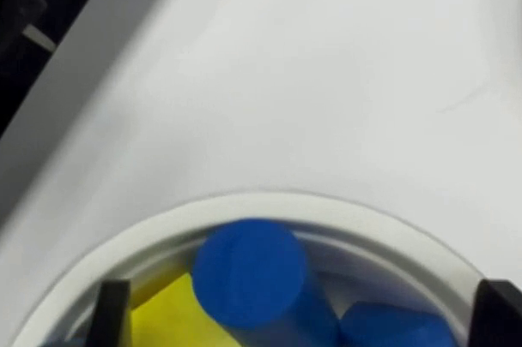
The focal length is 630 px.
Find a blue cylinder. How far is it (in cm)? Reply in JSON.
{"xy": [256, 284], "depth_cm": 15.7}
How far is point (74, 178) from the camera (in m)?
0.230
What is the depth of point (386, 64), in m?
0.217
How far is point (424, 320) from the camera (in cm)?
17.8
